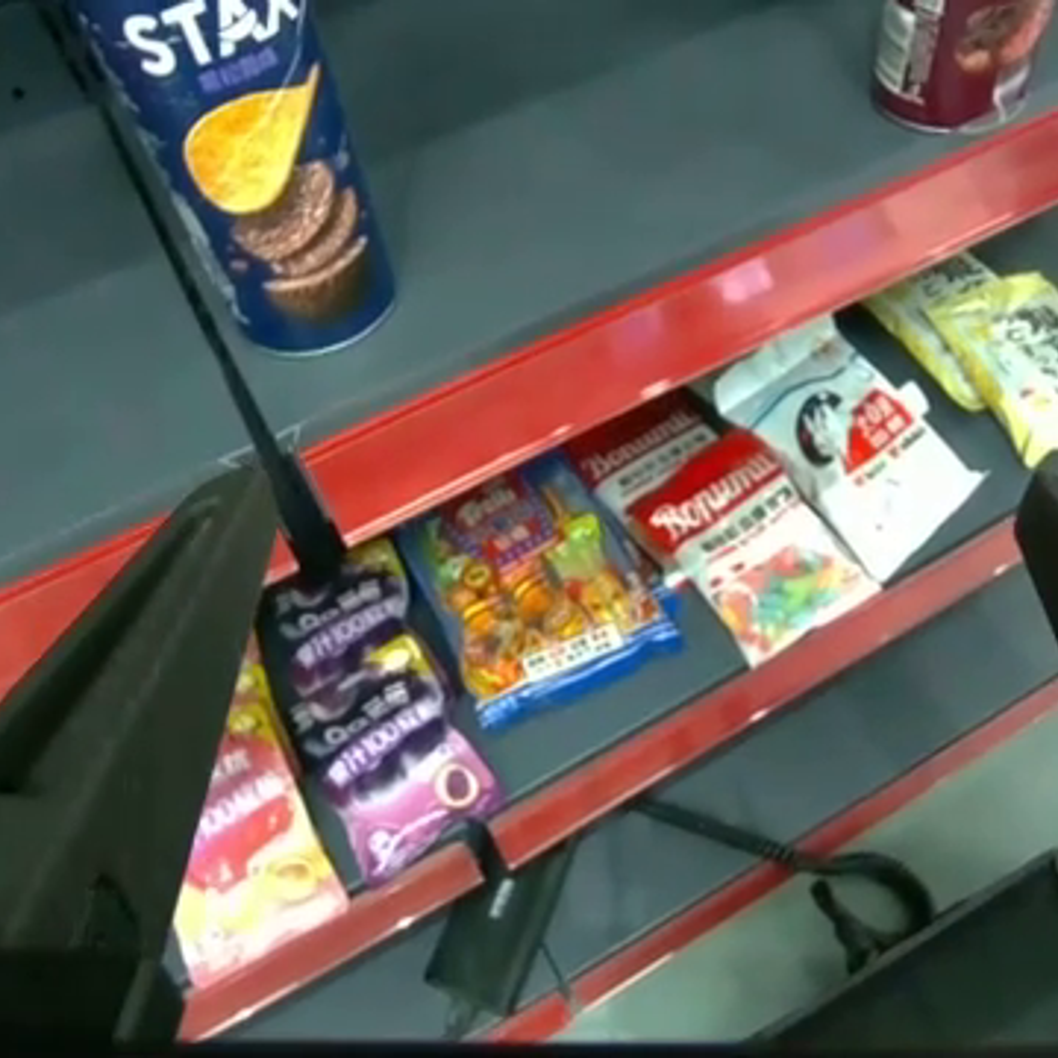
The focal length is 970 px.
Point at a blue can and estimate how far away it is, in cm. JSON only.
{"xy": [213, 60], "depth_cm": 27.8}
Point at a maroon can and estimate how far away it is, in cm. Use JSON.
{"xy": [956, 45], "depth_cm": 38.9}
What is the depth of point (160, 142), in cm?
29.8
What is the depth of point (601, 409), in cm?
38.3
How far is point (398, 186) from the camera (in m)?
0.428
